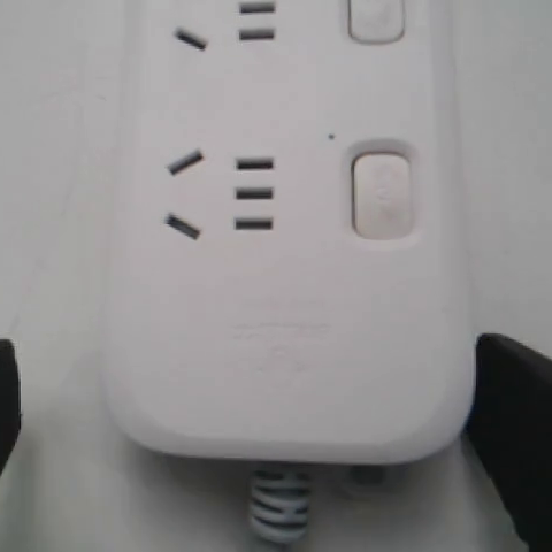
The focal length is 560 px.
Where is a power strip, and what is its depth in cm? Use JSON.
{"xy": [290, 322], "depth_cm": 10.7}
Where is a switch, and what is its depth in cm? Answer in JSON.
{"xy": [382, 175], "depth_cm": 11.2}
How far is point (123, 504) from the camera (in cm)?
13.1
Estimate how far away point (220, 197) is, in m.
0.11
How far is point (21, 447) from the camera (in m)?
0.14
